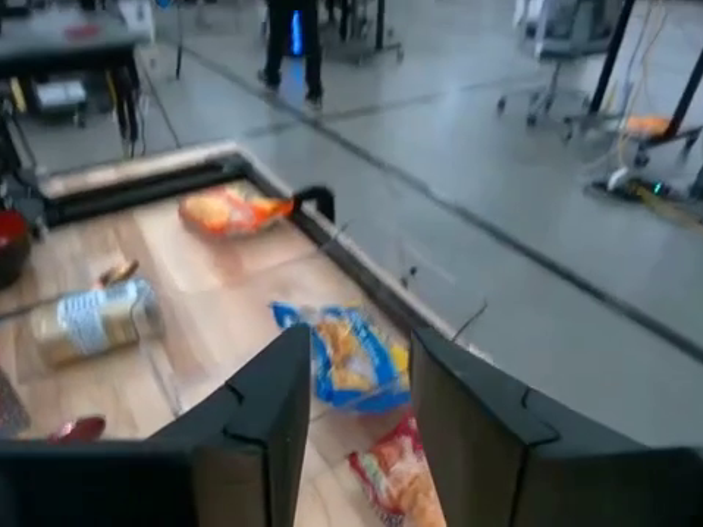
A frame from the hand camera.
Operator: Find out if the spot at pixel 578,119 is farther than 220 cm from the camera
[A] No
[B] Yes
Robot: [B]
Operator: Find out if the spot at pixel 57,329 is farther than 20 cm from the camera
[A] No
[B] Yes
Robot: [B]
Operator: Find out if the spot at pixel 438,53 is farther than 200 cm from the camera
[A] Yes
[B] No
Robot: [A]
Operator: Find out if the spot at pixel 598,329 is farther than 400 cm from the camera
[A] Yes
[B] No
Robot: [B]
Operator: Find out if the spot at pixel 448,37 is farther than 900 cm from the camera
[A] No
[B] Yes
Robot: [A]
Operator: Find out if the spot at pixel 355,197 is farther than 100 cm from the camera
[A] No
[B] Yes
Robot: [B]
